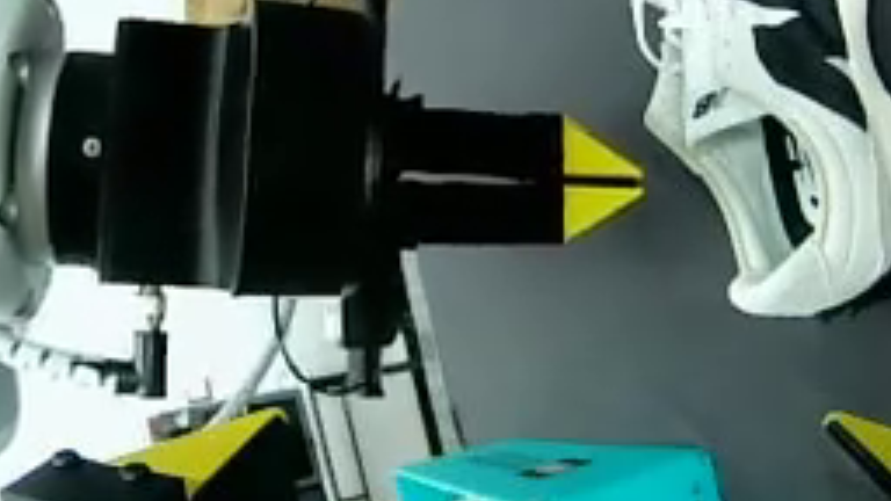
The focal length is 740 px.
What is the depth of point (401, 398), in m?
3.280
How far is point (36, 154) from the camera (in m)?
0.149
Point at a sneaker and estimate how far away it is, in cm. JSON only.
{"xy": [767, 99], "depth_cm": 34.2}
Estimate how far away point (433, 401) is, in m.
3.320
